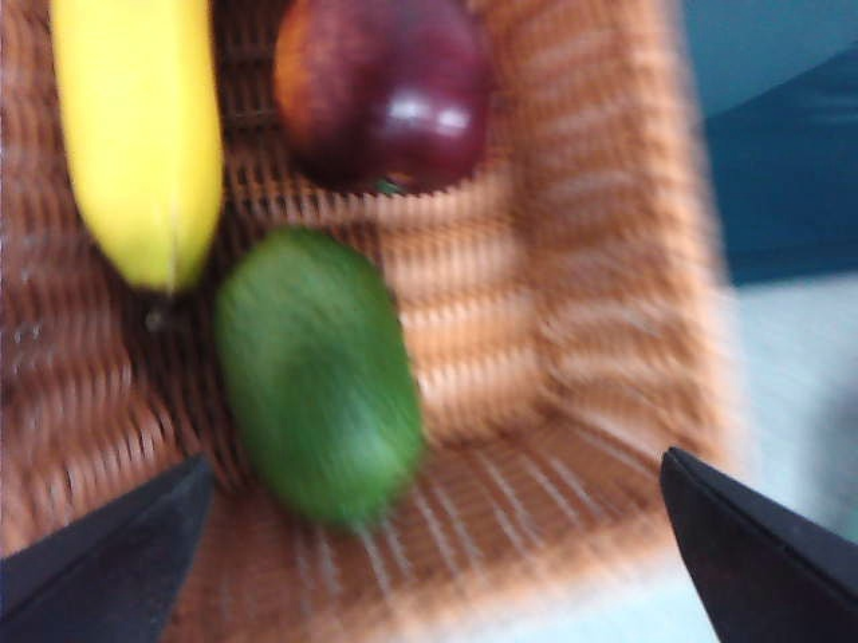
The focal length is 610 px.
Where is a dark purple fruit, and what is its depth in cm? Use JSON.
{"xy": [389, 87], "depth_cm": 15.2}
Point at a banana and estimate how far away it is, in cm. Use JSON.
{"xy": [136, 135], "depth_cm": 15.3}
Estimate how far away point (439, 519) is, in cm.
18.3
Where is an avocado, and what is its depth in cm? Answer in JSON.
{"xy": [317, 375], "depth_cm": 15.6}
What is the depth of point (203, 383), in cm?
19.6
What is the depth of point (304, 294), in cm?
15.7
